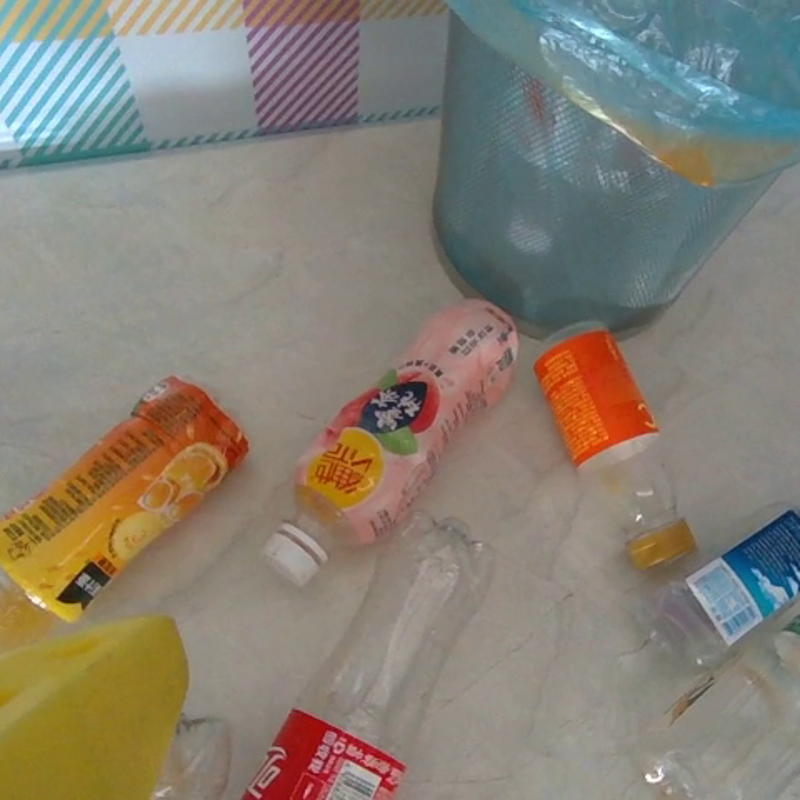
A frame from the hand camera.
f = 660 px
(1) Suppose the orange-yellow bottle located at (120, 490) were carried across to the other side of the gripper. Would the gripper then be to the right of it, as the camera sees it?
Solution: No.
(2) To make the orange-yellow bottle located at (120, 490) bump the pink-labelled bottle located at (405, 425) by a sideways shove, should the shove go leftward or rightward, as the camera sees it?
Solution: Rightward.
